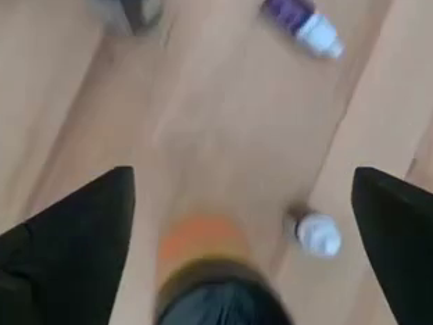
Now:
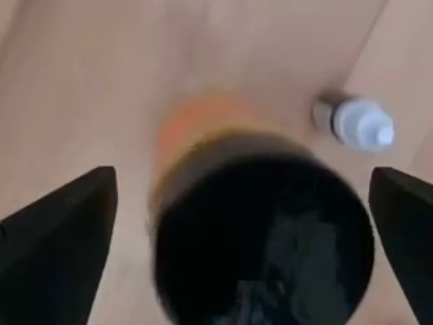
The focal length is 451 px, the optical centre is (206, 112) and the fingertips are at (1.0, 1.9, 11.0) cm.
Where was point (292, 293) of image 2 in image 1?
out of view
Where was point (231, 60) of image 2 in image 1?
[218, 181]
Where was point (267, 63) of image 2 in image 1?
[245, 183]
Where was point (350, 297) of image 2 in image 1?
out of view
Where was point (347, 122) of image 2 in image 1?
[306, 234]
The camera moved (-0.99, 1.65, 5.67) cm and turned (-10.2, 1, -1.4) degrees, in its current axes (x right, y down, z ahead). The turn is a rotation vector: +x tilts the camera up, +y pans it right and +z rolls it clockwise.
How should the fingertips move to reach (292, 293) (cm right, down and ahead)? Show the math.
Match in image 1: out of view, so can't triangulate
Estimated depth ≈ 9.0 cm
Right of the camera = (x - centre x) · depth / focal length = (292 - 206) · 9.0 / 451 = 1.7 cm
Down from the camera = (y - centre y) · depth / focal length = (293 - 112) · 9.0 / 451 = 3.6 cm
Offset = (right, down, depth) - fingertips = (1.7, 3.6, 9.0) - (1.0, 1.9, 11.0) = (0.7, 1.7, -2.0) cm
Between the fingers? yes
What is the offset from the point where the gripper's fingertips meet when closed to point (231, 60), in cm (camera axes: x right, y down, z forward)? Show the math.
Match in image 1: (218, 181)
Lens distortion: small
Corrected for the turn = (218, 181) rotated by (10.2, -1, 1.4) degrees = (209, 100)
Disparity in y = 100 - 60 = 40 px
Pixels from centre = 100 - 112 = -12 px
Depth = (focal length · move down - pixels from centre · move ahead) / disparity = (451 · 1.65 - (-12) · 5.67) / 40 = (744.15 - (-68.04)) / 40 = 812.19 / 40 = 20.3 cm
Right of the camera = (x - centre x) · depth / focal length = (231 - 206) · 20.3 / 451 = 1.1 cm
Down from the camera = (y - centre y) · depth / focal length = (60 - 112) · 20.3 / 451 = -2.3 cm
Offset = (right, down, depth) - fingertips = (1.1, -2.3, 20.3) - (1.0, 1.9, 11.0) = (0.1, -4.2, 9.3) cm
Between the fingers? no
